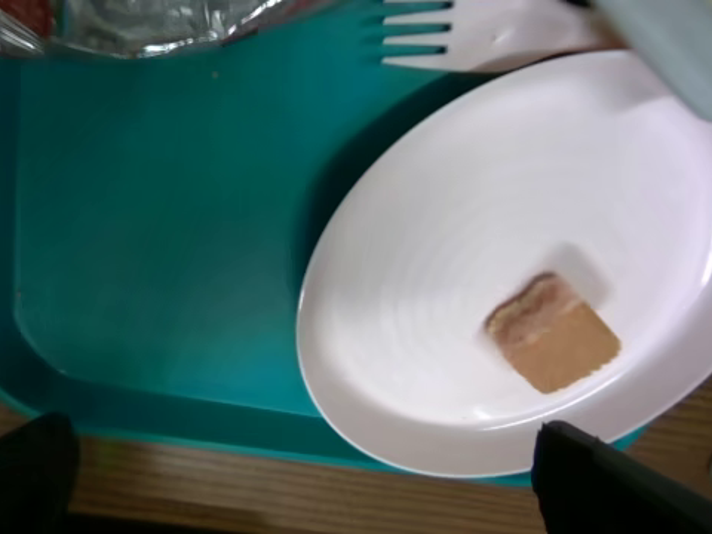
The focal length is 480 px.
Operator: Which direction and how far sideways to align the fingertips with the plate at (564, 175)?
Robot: 9.3 centimeters to the right
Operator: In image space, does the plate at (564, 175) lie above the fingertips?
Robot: yes
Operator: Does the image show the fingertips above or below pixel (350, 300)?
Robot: below
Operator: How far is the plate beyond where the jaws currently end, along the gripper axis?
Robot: 9.9 centimeters
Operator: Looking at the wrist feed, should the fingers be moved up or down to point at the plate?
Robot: up
